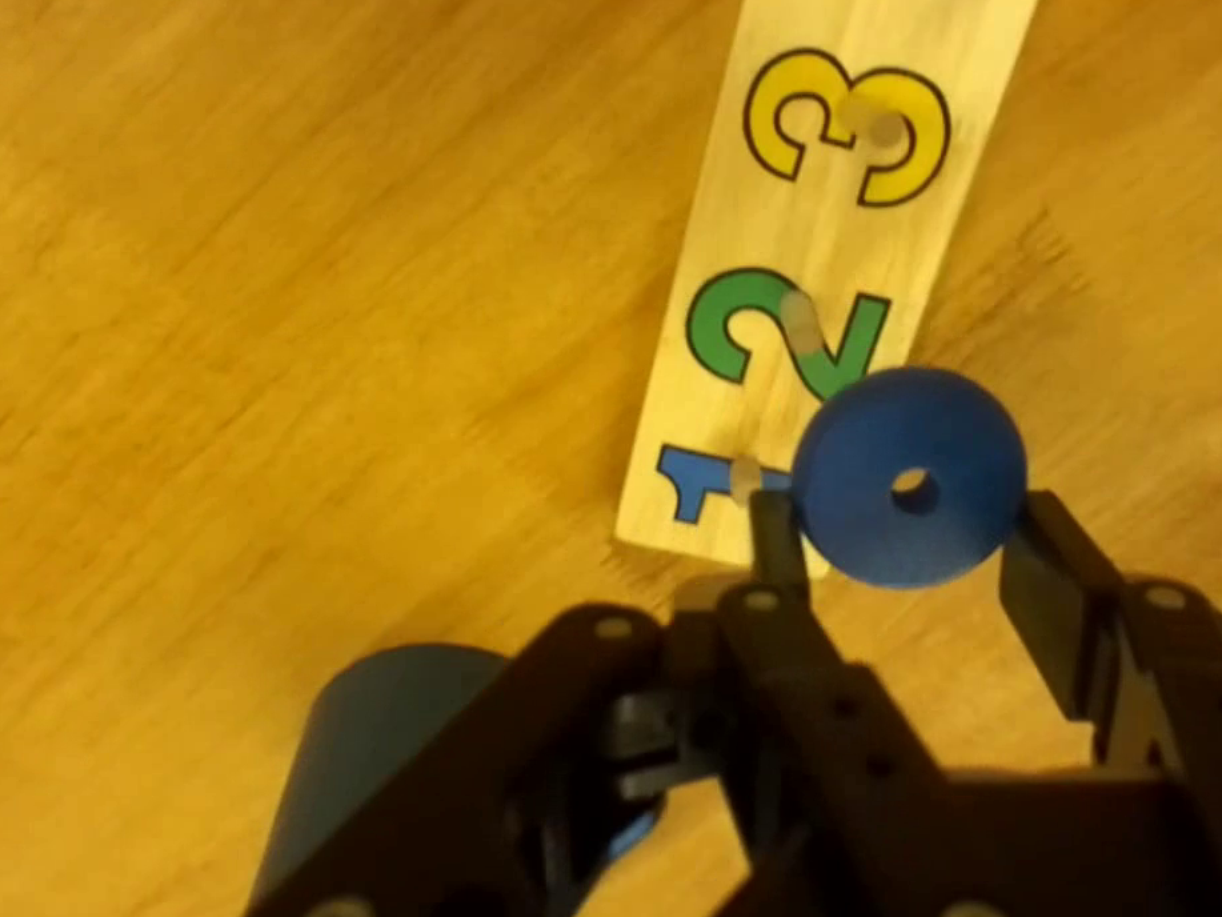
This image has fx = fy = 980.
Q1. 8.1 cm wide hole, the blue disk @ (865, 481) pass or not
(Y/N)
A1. Y

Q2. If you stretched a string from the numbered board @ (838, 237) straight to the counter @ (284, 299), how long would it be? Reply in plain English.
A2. That's roughly 12.3 cm.

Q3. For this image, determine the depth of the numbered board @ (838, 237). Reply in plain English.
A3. About 21.4 cm from the camera.

